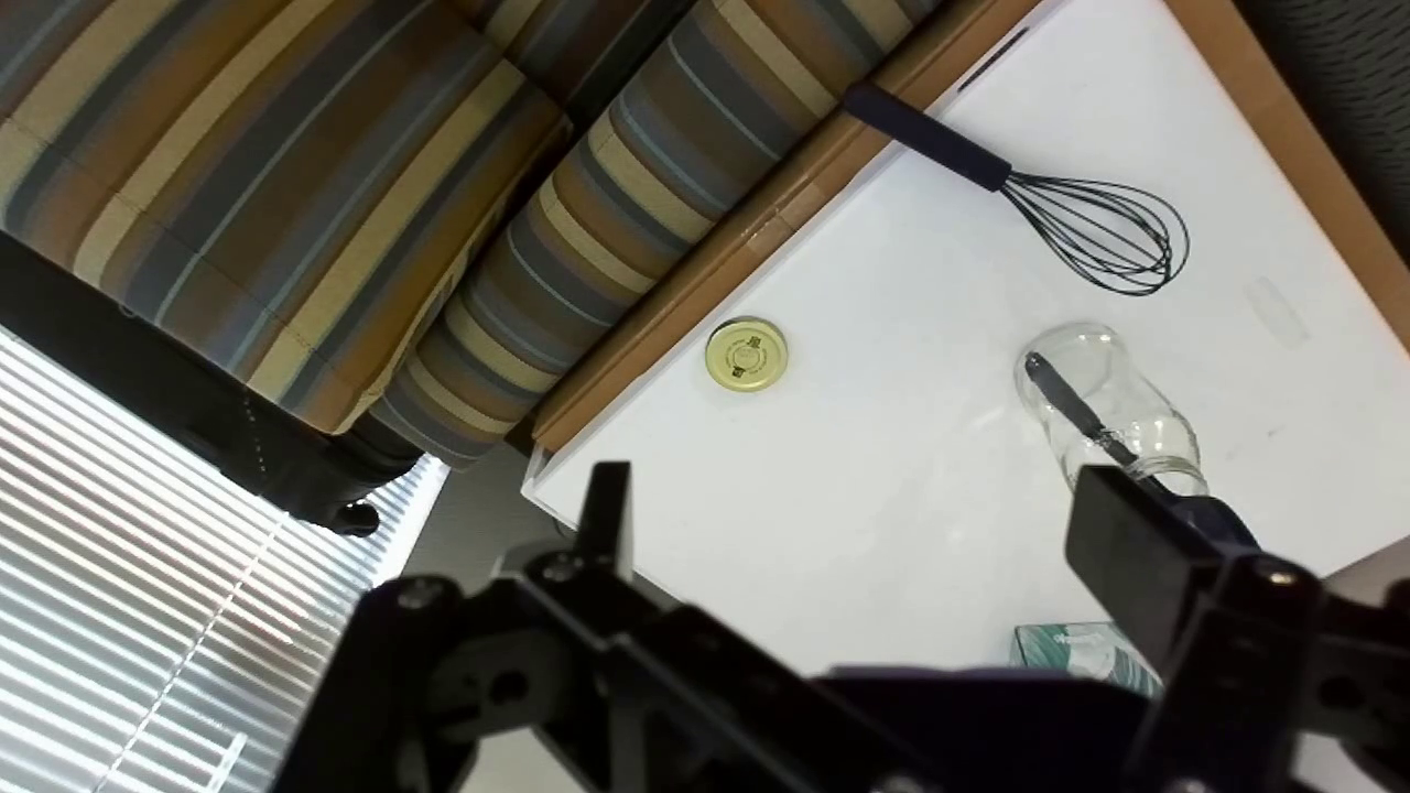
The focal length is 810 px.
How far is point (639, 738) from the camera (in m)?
0.095
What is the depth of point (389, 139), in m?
0.641
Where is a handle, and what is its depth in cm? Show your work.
Position in the image: (868, 102)
Edge pixels: (846, 91), (1005, 180)
Size in the image = sqrt((1005 - 846)^2 + (180 - 91)^2) = 182 px
Real size ≈ 12.7 cm
Depth = focal length * real size / size in the image = 810 * 12.7 / 182 = 56.5 cm
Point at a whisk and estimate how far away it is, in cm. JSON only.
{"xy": [1114, 229], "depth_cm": 59.1}
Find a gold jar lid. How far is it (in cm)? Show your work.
Position in the image: (746, 350)
Edge pixels: (706, 354), (787, 354)
Size in the image = 787 - 706 = 81 px
Real size ≈ 6.5 cm
Depth = focal length * real size / size in the image = 810 * 6.5 / 81 = 65.0 cm
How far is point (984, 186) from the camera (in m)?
0.565
